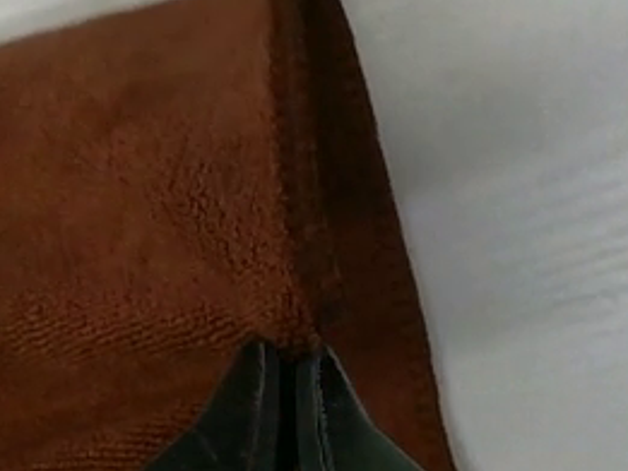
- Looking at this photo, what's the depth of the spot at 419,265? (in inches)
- approx. 8.9 in
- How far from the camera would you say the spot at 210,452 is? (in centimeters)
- approx. 9.8 cm
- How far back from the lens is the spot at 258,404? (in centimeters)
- approx. 11.4 cm
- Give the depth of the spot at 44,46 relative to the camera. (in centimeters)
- approx. 21.0 cm
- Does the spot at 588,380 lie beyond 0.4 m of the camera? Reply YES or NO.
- NO
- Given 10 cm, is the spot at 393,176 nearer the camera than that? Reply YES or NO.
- NO
